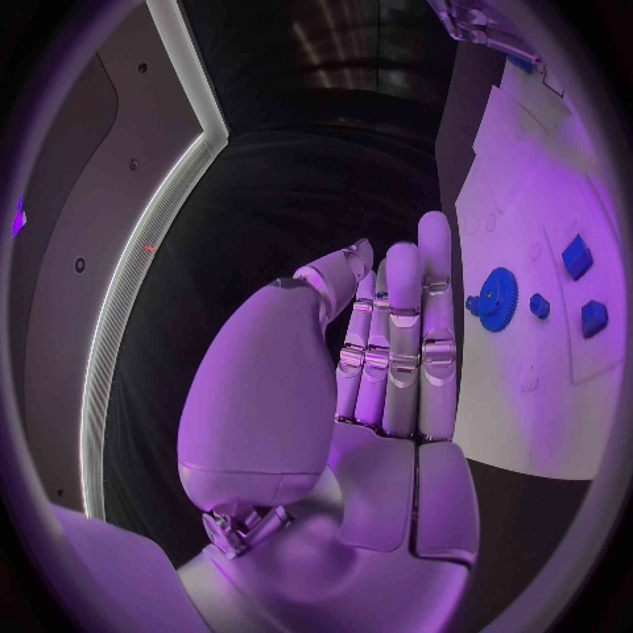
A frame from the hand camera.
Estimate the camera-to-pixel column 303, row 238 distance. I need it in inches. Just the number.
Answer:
27.9
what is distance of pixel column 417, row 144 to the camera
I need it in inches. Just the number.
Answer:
29.6
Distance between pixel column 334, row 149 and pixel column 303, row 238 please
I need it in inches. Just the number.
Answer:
19.6
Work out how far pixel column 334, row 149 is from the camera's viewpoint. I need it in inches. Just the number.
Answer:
31.7
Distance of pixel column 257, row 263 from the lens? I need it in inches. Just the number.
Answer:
28.1
